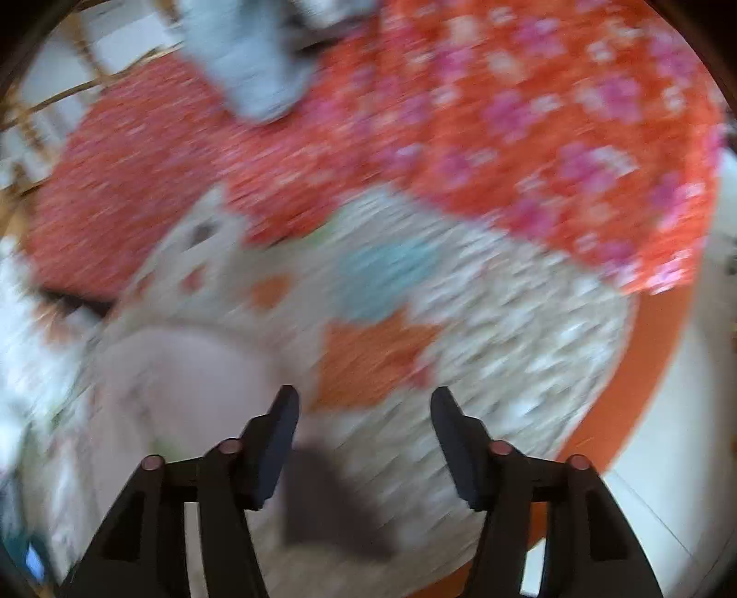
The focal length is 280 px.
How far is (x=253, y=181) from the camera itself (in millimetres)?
411

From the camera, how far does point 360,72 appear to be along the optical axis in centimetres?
22.6

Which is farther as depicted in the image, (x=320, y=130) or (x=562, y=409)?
(x=320, y=130)

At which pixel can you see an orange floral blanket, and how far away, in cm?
(507, 115), 15.7 cm

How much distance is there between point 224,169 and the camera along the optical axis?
0.449m

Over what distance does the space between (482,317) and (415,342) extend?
5.2 cm

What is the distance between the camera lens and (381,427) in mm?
171

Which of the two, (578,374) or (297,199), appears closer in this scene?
(578,374)

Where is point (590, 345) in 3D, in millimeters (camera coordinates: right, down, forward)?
(151, 28, 148)

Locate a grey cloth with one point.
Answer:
(249, 60)

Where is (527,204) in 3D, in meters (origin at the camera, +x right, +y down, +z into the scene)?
(0.124, -0.076, 0.189)

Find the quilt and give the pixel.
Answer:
(507, 345)

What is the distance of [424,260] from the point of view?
0.777 feet

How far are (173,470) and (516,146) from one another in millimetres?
261

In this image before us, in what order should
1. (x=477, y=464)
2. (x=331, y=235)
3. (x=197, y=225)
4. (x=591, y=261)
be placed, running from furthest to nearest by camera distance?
(x=197, y=225)
(x=331, y=235)
(x=591, y=261)
(x=477, y=464)

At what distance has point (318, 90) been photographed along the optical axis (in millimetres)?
279

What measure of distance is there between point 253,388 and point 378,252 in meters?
0.168

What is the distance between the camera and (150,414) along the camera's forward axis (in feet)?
0.813

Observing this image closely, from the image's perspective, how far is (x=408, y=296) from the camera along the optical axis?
225 millimetres

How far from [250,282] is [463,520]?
0.311 metres
